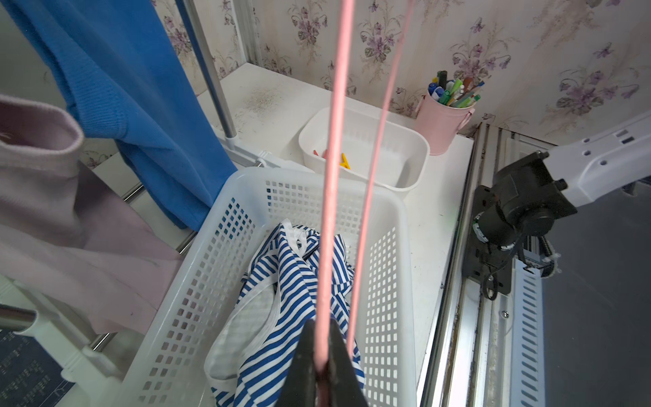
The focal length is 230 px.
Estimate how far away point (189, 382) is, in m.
0.256
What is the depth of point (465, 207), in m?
0.454
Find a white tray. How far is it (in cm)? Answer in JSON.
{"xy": [405, 147], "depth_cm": 49.5}
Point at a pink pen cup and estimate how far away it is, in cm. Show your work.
Location: (441, 120)
Opposite edges: (432, 155), (448, 106)
Span in the image = √((448 − 432)² + (155 − 106)²) = 52 px
True span ≈ 10.8 cm
Distance = focal length × true span / span in the image = 230 × 10.8 / 52 = 47.8 cm
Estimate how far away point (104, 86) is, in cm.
14.5
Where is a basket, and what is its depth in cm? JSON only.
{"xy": [263, 195], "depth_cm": 36.8}
